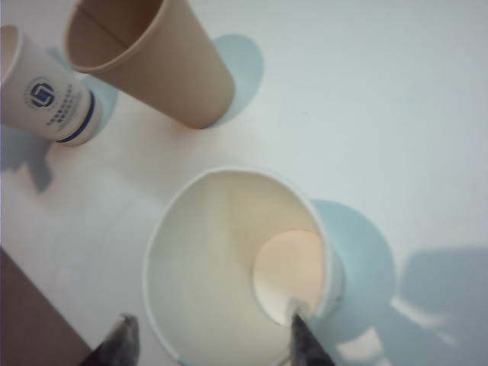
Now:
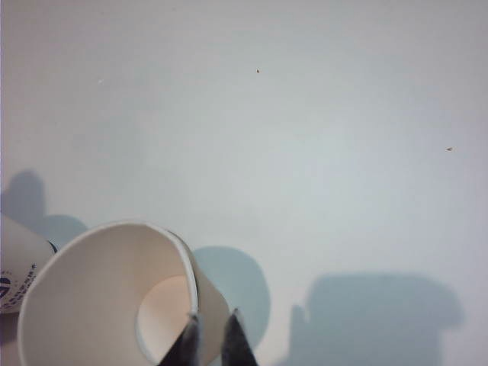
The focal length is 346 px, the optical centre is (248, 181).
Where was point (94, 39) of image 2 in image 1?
out of view
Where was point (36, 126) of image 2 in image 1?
[58, 30]
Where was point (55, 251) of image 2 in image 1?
[88, 92]
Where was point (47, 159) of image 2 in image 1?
hidden
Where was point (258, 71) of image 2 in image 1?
out of view
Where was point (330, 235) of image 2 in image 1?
out of view
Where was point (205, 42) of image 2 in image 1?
out of view
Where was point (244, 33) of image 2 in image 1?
out of view
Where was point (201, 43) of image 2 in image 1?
out of view
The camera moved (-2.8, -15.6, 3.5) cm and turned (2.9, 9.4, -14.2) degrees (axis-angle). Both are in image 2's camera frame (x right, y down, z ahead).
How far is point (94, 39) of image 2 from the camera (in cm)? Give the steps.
Match in image 1: out of view, so can't triangulate
Depth by eye: about 37.1 cm
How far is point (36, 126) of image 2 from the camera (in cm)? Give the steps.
Match in image 1: (58, 30)
Lens distortion: small
Without the rotation = (58, 30) rotated by (-2.9, -9.4, 14.2) degrees = (29, -16)
Parallax in y = -16 - 126 = -142 px
Pixels from centre = -16 - 181 = -197 px
Depth = (focal length * move down - pixels from centre * move ahead) / parallax = (346 * (-15.6) - (-197) * 3.5) / (-142) = (-5397.6 - (-689.5)) / (-142) = -4708.1 / (-142) = 33.2 cm
